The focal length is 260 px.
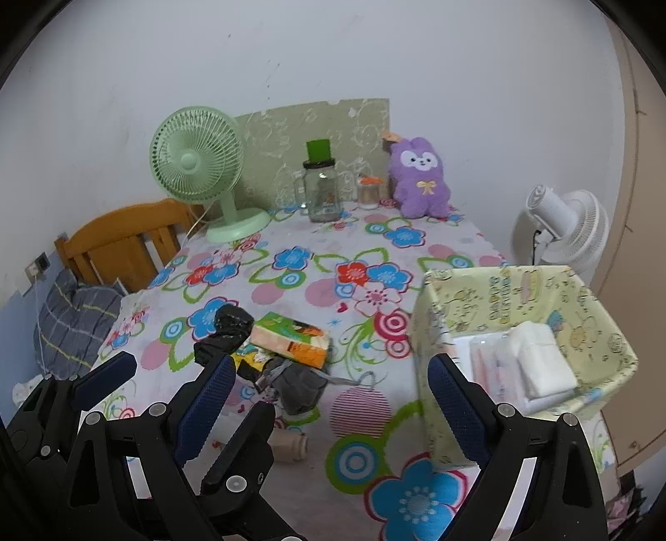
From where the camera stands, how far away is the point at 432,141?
0.59 metres

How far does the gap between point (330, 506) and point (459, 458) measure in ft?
0.36

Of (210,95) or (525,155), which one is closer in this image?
(210,95)

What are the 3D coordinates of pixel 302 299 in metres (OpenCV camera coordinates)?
(-0.044, 0.040, 0.363)

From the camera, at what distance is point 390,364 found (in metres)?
0.26

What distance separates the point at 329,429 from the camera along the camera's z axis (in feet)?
0.66

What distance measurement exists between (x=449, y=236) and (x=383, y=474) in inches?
17.47

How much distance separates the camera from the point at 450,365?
9.6cm

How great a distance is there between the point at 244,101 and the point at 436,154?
511 mm

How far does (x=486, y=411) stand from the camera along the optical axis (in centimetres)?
6.5

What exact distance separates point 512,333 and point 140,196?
1.00 m

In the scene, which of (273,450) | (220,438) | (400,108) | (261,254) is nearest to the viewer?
(273,450)

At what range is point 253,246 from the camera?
52.7cm

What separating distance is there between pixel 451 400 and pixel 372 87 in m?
0.68

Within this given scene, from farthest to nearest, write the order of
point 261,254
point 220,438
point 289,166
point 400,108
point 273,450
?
point 289,166 → point 400,108 → point 261,254 → point 220,438 → point 273,450

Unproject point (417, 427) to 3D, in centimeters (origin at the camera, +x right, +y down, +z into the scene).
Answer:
(7.7, 14.0, 19.2)

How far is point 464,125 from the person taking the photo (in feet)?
1.83

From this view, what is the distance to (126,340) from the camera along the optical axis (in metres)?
0.32

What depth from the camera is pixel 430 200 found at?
21.08 inches

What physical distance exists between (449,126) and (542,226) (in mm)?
392

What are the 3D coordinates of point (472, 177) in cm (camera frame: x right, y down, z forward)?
(40.6, -27.7, 63.9)
